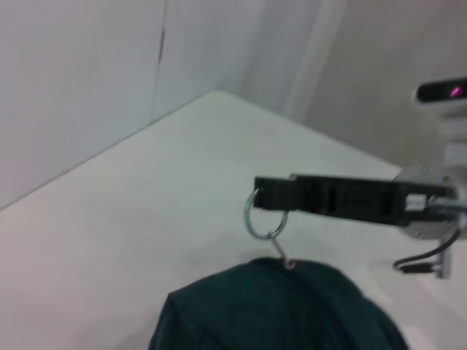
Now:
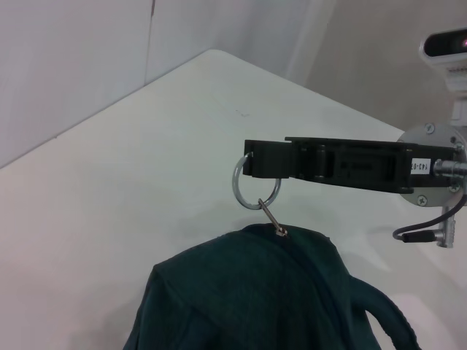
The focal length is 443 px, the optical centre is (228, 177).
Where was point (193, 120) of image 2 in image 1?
[198, 156]
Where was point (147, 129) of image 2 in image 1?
[155, 165]
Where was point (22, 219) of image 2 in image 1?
[37, 251]
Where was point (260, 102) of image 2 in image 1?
[261, 139]
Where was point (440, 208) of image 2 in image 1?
[436, 241]
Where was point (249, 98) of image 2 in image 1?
[251, 135]
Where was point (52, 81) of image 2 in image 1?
[68, 120]
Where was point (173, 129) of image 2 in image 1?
[179, 164]
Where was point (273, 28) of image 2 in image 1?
[272, 69]
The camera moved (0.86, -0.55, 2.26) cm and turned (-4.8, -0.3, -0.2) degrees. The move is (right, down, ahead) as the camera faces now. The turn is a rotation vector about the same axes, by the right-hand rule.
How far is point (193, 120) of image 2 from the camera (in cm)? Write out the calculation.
Same point in image 1: (198, 156)
Lens distortion: small
Without the rotation = (198, 156) rotated by (4.8, 0.3, 0.2) degrees = (200, 118)
Disparity in x = 200 - 193 = 7 px, too small to triangulate
Depth by eye ≈ 61.3 cm
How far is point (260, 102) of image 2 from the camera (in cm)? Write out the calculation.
Same point in image 1: (261, 139)
Lens distortion: small
Without the rotation = (261, 139) rotated by (4.8, 0.3, 0.2) degrees = (264, 101)
Disparity in x = 264 - 260 = 4 px, too small to triangulate
Depth by eye ≈ 69.0 cm
